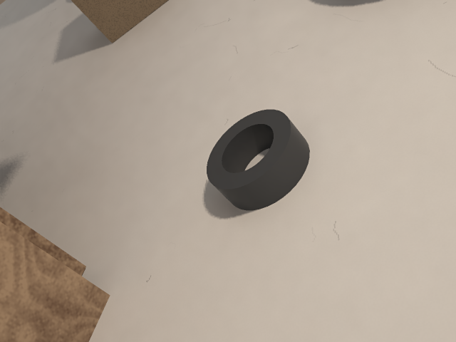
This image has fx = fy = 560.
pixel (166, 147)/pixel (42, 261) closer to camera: Pixel (42, 261).
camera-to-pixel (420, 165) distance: 23.9 centimeters.
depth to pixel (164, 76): 44.8 centimeters.
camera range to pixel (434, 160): 23.7 centimeters.
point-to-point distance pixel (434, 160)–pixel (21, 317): 20.5 centimeters.
